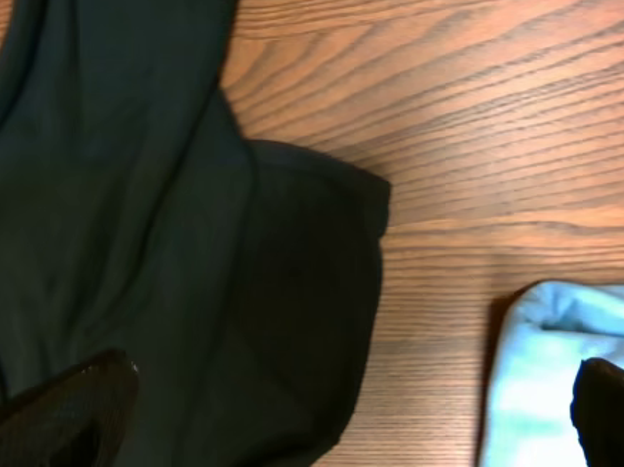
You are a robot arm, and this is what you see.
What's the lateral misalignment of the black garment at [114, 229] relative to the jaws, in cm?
14.6 centimetres left
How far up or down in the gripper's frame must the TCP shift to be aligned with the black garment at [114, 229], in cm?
6.1 centimetres down
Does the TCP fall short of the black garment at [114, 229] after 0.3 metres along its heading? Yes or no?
no
